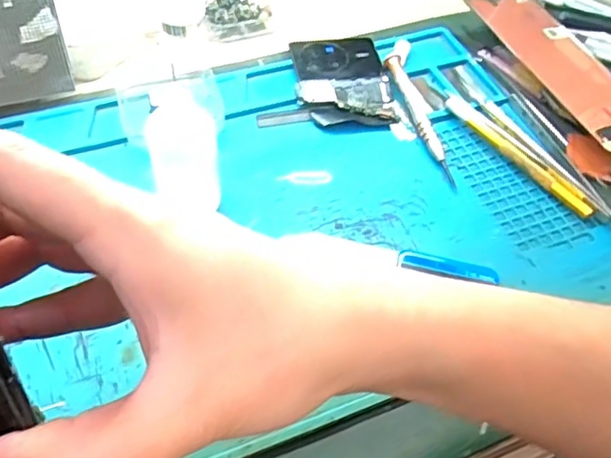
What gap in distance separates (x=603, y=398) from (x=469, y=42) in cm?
33.8

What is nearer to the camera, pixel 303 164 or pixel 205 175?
pixel 205 175

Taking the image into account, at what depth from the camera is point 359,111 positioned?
393 mm

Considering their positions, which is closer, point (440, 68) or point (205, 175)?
point (205, 175)

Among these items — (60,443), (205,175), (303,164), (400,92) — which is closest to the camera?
(60,443)

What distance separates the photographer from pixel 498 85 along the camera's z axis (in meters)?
0.42

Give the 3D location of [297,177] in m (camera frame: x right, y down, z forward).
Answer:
(-0.005, -0.031, 0.359)

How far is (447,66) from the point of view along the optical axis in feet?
1.43

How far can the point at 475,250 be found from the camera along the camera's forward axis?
0.34 m

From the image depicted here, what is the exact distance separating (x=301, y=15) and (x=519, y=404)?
36.3 centimetres

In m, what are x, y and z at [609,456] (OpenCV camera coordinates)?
(0.102, 0.077, 0.200)

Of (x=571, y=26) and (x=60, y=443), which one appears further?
(x=571, y=26)

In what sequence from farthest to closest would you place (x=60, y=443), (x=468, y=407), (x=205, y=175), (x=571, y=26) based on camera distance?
1. (x=571, y=26)
2. (x=205, y=175)
3. (x=468, y=407)
4. (x=60, y=443)

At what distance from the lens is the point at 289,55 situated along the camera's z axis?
429 mm

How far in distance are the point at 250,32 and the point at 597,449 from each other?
36.4cm

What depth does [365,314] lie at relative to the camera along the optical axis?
6.72 inches

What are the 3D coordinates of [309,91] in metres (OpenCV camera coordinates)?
(0.002, -0.092, 0.398)

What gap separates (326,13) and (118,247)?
1.200 ft

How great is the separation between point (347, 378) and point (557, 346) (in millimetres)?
69

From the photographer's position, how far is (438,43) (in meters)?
0.45

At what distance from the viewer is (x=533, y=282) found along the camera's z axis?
12.77 inches

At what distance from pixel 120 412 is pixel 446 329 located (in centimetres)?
9.5

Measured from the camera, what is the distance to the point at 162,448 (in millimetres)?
150
